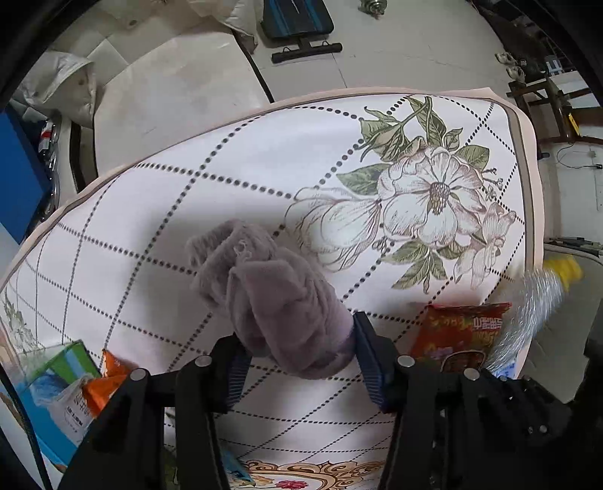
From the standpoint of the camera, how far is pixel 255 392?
0.143m

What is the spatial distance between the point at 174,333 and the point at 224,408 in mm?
88

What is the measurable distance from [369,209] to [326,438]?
0.651 feet

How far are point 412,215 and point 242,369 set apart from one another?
0.401 feet

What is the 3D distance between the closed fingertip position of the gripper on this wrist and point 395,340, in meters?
0.070

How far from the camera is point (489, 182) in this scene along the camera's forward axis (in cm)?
12.7

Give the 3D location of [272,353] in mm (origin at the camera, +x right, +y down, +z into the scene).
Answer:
(-13, 41, 89)

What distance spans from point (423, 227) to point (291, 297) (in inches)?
3.75

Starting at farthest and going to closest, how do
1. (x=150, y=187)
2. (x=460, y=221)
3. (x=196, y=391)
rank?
1. (x=460, y=221)
2. (x=150, y=187)
3. (x=196, y=391)

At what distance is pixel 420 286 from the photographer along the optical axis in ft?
0.449

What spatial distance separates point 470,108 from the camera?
113 mm

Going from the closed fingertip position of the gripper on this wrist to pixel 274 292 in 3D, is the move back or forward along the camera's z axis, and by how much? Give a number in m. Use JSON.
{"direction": "back", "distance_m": 0.047}

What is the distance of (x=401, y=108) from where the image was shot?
0.110m

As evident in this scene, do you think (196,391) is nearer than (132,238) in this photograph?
Yes

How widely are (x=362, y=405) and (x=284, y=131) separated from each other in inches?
7.97

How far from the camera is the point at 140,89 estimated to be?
0.307 m

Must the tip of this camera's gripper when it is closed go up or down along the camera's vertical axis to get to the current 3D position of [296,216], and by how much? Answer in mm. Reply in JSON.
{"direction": "up", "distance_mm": 55}

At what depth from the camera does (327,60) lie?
26.75 inches

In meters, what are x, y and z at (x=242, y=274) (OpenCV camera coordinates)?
(-0.022, 0.007, 0.083)

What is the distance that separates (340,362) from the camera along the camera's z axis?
0.099 m

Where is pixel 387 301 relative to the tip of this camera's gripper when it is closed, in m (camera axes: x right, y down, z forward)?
(0.053, -0.006, 0.006)

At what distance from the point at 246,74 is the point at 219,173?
373 mm

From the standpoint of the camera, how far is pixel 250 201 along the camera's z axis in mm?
116

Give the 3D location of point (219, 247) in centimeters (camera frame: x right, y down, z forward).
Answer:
(-3.5, -0.3, 9.1)

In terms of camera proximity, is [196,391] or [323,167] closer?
[196,391]

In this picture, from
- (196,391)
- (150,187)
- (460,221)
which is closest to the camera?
(196,391)
